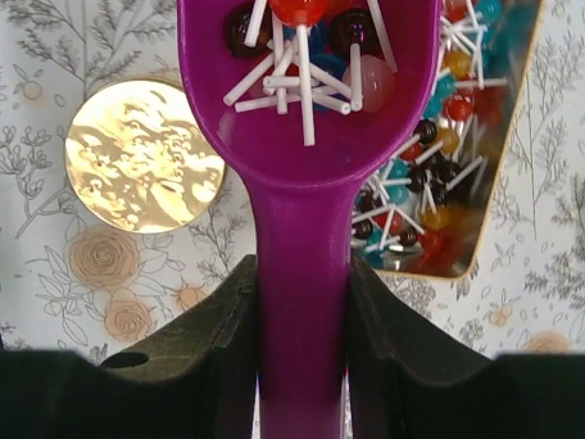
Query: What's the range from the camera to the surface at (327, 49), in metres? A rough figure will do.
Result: 0.13 metres
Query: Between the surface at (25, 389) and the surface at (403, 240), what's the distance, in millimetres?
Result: 279 millimetres
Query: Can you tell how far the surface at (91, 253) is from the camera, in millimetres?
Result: 288 millimetres
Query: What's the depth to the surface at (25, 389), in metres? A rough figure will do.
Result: 0.03 metres
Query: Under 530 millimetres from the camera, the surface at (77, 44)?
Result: yes
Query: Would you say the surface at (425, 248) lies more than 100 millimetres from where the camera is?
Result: yes
